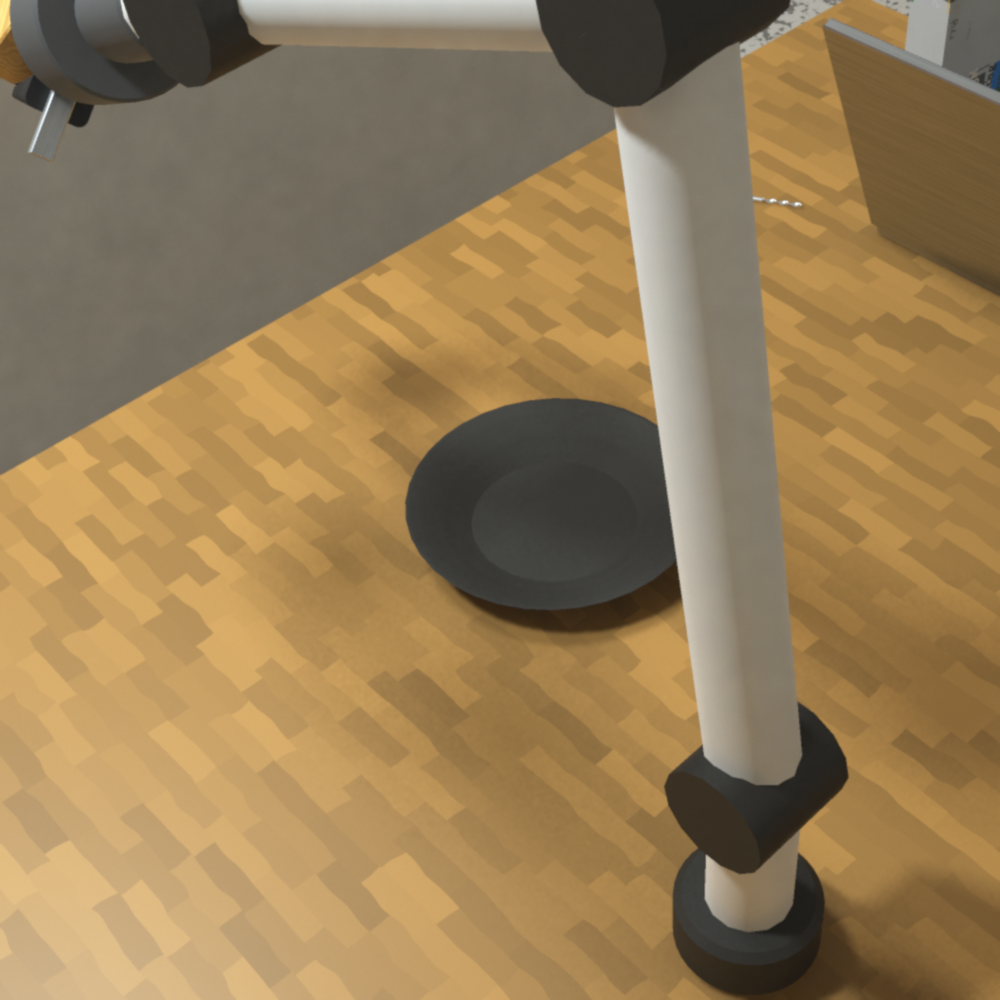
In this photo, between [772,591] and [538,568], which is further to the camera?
[538,568]

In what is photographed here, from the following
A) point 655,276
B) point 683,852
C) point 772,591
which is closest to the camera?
point 655,276

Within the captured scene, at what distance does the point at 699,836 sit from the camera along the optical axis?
2.414 feet

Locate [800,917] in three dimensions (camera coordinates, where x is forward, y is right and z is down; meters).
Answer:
(0.785, 0.137, 0.190)

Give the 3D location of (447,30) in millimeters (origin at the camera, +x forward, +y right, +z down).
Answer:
(543, -17, -148)

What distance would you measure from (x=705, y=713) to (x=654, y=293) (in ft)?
0.66

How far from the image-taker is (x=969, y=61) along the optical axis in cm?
119.5

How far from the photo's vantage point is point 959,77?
0.98m

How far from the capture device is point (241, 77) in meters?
1.41

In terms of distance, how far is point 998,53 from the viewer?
1212 mm

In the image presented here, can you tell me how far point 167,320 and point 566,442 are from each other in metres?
0.56

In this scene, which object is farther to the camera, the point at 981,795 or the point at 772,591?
the point at 981,795

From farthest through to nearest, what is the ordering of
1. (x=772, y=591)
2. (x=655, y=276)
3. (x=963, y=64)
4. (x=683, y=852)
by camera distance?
(x=963, y=64) → (x=683, y=852) → (x=772, y=591) → (x=655, y=276)

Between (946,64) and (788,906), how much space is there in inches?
25.54

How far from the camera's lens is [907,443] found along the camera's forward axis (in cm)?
104.7

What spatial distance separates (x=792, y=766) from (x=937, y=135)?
485mm

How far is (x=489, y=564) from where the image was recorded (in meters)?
0.99

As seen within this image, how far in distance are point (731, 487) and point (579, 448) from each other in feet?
1.46

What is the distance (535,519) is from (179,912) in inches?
12.27

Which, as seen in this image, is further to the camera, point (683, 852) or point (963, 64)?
point (963, 64)

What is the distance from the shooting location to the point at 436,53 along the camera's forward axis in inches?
60.71

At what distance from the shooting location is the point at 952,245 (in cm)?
113.1

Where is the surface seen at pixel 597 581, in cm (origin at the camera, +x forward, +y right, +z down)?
(97.2, 5.5, 4.6)
